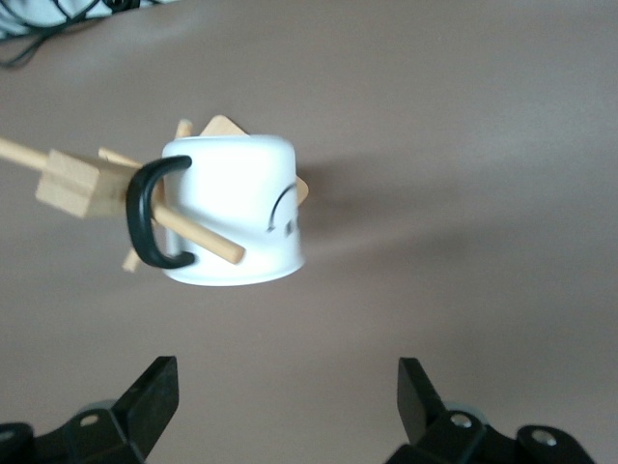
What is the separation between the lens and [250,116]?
504mm

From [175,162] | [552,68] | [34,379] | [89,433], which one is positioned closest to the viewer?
[89,433]

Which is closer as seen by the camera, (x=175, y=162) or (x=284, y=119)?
(x=175, y=162)

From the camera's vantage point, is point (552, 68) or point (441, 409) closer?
point (441, 409)

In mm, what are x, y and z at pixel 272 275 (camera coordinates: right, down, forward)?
(-24, 25, 231)

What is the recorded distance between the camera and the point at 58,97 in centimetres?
50.6

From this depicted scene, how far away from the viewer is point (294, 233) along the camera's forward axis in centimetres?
24.5

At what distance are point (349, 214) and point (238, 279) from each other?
12.27 inches

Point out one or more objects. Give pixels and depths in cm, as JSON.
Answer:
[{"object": "rack", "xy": [72, 184], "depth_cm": 18.0}, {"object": "cup", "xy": [233, 213], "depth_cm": 21.8}]

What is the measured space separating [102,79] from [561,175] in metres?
0.636

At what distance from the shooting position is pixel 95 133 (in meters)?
0.510

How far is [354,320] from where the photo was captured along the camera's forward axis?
0.525 m

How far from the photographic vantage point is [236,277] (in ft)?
0.724

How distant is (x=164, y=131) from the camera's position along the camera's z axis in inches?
20.00

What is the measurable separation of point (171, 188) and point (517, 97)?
18.82 inches

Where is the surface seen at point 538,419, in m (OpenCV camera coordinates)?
(0.325, 0.263, 0.533)

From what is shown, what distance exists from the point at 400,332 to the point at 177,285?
0.321 m

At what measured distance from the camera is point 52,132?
1.674ft
